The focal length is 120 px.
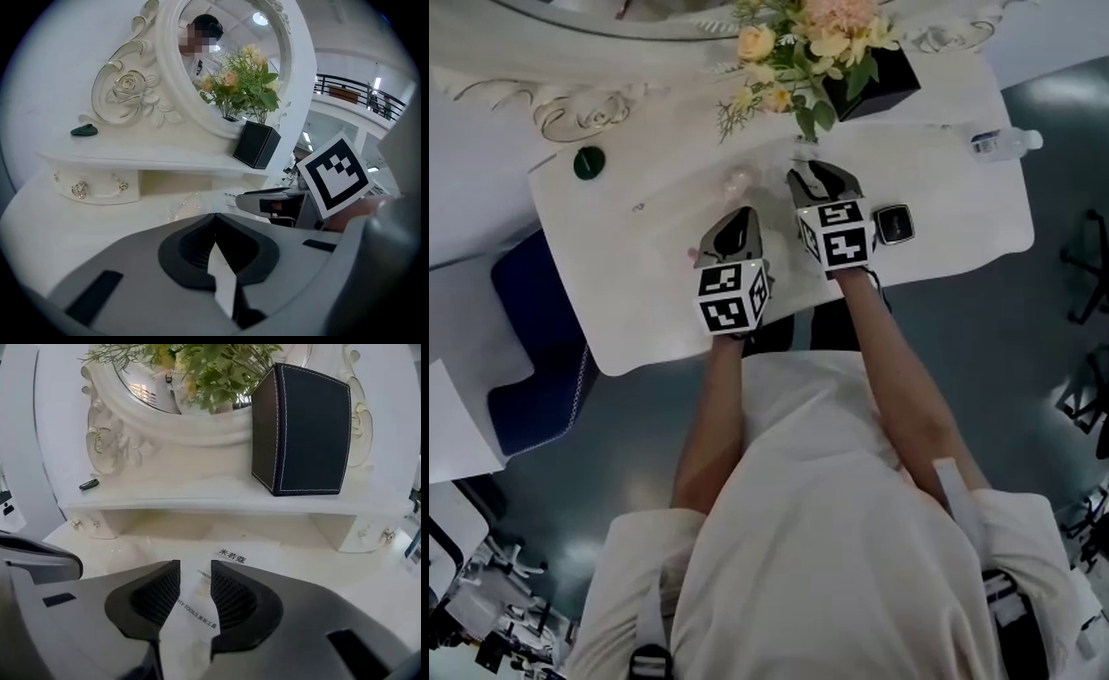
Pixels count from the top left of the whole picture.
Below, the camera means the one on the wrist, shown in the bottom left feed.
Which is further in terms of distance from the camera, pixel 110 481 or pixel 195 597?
pixel 110 481

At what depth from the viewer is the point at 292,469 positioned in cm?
9.6

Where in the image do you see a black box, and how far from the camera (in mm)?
(302, 429), 77 mm

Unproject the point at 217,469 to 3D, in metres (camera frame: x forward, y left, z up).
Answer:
(0.208, -0.013, 0.075)

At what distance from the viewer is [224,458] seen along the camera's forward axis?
197mm

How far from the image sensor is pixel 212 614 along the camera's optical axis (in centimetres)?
10.6

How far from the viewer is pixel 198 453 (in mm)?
199

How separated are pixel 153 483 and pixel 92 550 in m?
0.178

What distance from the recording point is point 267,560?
0.511 feet

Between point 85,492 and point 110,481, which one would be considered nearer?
point 85,492

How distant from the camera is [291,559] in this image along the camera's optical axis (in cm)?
15.2

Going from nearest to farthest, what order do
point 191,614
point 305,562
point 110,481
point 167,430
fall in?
point 191,614 → point 305,562 → point 167,430 → point 110,481

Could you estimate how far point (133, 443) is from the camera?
202mm

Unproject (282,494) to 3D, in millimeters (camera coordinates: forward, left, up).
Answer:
(110, -69, 16)

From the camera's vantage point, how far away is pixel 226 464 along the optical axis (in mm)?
201

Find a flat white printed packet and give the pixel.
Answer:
(192, 617)

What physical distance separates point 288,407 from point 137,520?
0.311m

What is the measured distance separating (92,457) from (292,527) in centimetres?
48.4

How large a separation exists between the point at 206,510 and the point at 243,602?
8.5cm
